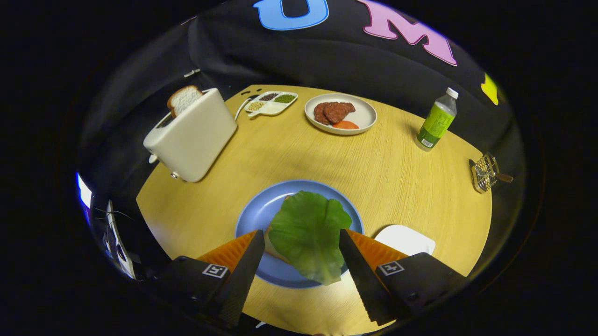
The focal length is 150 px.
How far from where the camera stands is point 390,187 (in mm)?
265

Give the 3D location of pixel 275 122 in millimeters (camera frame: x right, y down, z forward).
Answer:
(-76, -165, 402)

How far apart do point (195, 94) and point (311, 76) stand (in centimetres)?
46.2

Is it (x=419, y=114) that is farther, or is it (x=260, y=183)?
(x=419, y=114)

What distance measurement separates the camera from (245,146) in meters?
0.358

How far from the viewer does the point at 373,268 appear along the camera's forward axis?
0.226ft

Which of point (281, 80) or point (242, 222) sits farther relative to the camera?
point (281, 80)

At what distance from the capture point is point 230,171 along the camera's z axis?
31.5cm

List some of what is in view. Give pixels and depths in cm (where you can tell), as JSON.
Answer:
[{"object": "compartment dish", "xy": [271, 103], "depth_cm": 44.2}, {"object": "blue plate", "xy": [254, 214], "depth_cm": 23.9}, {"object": "white plate", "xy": [364, 116], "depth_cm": 38.8}, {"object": "wire rack", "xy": [486, 172]}, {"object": "white toaster", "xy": [191, 135], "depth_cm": 24.4}, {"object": "green bottle", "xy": [437, 122]}]

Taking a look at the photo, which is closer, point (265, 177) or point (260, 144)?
point (265, 177)

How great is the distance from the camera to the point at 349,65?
0.399 metres

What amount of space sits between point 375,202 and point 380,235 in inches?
2.84

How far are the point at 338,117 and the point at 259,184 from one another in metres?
0.268

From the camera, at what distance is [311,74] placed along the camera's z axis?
50.0 centimetres

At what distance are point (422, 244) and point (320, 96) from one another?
0.513 meters

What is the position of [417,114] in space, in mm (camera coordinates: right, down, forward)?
(455, -275, 436)

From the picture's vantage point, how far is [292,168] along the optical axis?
0.309 meters

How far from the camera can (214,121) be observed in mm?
293
